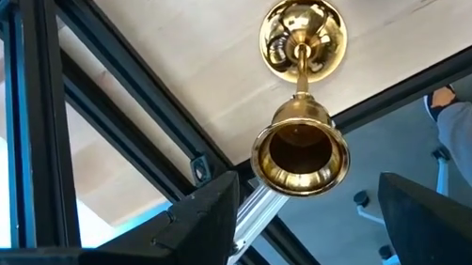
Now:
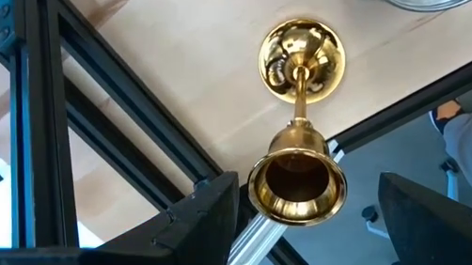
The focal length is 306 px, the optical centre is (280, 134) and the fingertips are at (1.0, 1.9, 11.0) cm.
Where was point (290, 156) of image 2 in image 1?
[294, 129]
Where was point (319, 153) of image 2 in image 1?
[323, 124]
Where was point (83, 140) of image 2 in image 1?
[79, 114]
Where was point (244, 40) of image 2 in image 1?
[245, 15]
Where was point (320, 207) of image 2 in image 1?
[323, 178]
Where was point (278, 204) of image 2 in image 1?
[281, 175]
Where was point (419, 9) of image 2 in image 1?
out of view
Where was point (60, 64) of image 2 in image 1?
[56, 34]
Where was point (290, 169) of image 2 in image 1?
[292, 143]
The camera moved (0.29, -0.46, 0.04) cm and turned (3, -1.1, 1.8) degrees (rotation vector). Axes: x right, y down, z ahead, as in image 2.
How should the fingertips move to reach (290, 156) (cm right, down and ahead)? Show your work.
In image 1: (294, 129)
Lens distortion: small
Corrected for the turn = (294, 129) rotated by (-3, 1.1, -1.8) degrees = (300, 144)
Shift in y = 144 - 156 = -12 px
Pixels from centre = 144 - 134 = 10 px
Depth = (focal length * move down - pixels from centre * move ahead) / shift = (306 * (-0.46) - 10 * 0.04) / (-12) = (-140.76 - 0.4) / (-12) = -141.16 / (-12) = 11.8 cm
Right of the camera = (x - centre x) * depth / focal length = (290 - 280) * 11.8 / 306 = 0.4 cm
Down from the camera = (y - centre y) * depth / focal length = (156 - 134) * 11.8 / 306 = 0.8 cm
Offset = (right, down, depth) - fingertips = (0.4, 0.8, 11.8) - (1.0, 1.9, 11.0) = (-0.6, -1.1, 0.8) cm
Would the fingertips close on that exact spot? maybe
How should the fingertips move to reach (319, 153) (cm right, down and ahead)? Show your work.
In image 1: (323, 124)
Lens distortion: small
Corrected for the turn = (323, 124) rotated by (-3, 1.1, -1.8) degrees = (329, 139)
Shift in y = 139 - 153 = -14 px
Pixels from centre = 139 - 134 = 5 px
Depth = (focal length * move down - pixels from centre * move ahead) / shift = (306 * (-0.46) - 5 * 0.04) / (-14) = (-140.76 - 0.2) / (-14) = -140.96 / (-14) = 10.1 cm
Right of the camera = (x - centre x) * depth / focal length = (319 - 280) * 10.1 / 306 = 1.3 cm
Down from the camera = (y - centre y) * depth / focal length = (153 - 134) * 10.1 / 306 = 0.6 cm
Offset = (right, down, depth) - fingertips = (1.3, 0.6, 10.1) - (1.0, 1.9, 11.0) = (0.3, -1.3, -0.9) cm
Would the fingertips close on that exact spot? maybe
